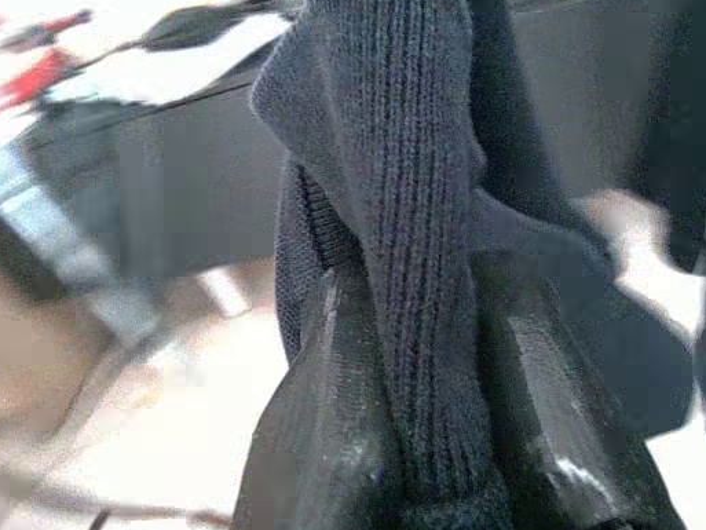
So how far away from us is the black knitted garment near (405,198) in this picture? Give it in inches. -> 2.4 inches
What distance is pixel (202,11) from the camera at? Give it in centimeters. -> 84.2 centimeters
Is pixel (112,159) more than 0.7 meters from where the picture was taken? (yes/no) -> Yes
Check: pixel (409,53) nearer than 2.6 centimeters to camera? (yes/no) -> No
